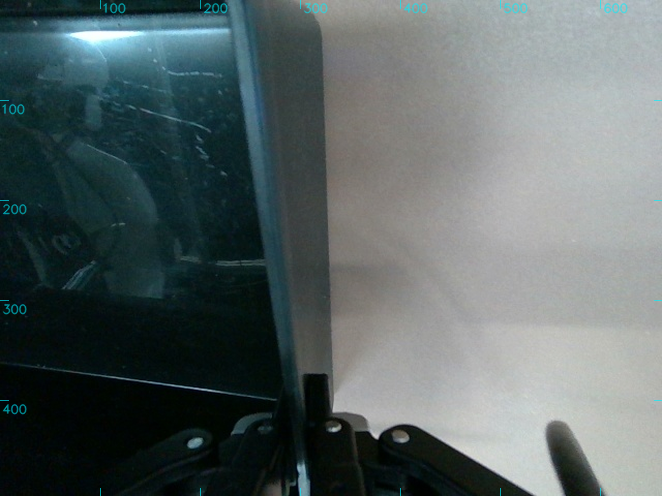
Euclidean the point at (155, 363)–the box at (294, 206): 21.8 cm
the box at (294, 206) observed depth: 11.6 cm
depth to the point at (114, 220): 23.0 cm
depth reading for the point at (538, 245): 17.9 cm
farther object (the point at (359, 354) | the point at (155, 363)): The point at (155, 363)
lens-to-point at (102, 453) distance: 24.2 cm
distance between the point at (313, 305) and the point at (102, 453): 18.9 cm
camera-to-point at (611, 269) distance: 17.8 cm
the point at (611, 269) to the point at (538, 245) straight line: 3.4 cm
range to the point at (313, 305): 15.7 cm
